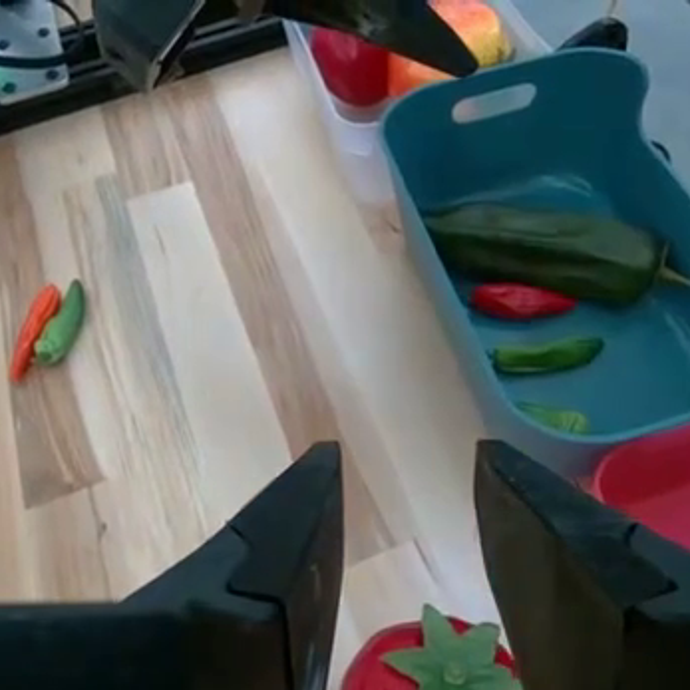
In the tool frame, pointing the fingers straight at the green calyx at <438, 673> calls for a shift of 2 centimeters to the right and 11 centimeters down.
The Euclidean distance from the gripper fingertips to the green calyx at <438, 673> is 13 centimeters.
